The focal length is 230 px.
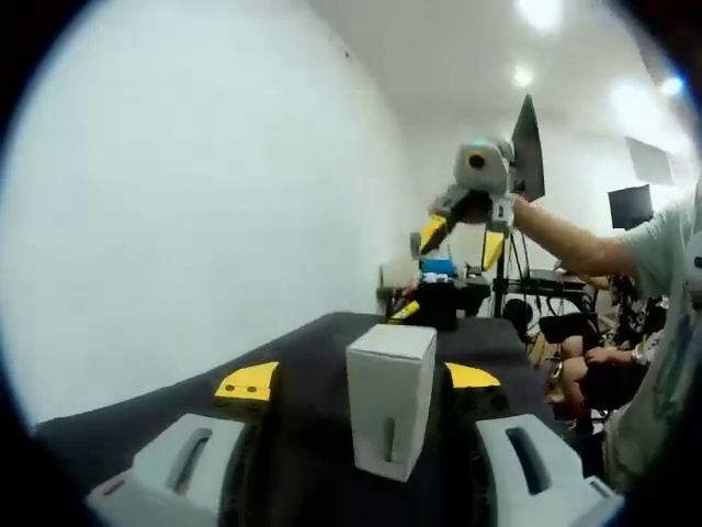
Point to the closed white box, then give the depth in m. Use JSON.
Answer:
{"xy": [389, 397], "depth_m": 0.172}

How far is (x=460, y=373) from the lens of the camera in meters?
0.089

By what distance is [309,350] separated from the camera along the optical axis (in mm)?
563

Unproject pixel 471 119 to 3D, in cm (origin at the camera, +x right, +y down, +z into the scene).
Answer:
(127.7, -161.0, 196.1)

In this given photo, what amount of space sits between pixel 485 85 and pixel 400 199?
4.842ft

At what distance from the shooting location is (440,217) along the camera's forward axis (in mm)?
270

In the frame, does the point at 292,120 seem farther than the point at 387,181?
No

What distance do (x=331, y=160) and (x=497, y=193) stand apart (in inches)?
33.49

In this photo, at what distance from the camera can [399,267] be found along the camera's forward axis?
1.453m

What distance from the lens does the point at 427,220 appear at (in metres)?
2.381

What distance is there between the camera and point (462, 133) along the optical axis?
6.721 ft

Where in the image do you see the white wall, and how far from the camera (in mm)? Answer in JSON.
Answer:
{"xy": [197, 209], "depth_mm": 426}

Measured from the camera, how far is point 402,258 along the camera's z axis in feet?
6.437

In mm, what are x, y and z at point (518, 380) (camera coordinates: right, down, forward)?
(308, 220, 318)

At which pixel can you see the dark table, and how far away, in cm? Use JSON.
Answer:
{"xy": [318, 340], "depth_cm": 62.9}

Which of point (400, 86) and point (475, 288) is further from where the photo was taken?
point (400, 86)

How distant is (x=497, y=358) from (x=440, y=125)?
2.532 meters

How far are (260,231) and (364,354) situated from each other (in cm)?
54.2

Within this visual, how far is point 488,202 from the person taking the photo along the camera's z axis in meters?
0.268

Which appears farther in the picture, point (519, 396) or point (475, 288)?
point (475, 288)
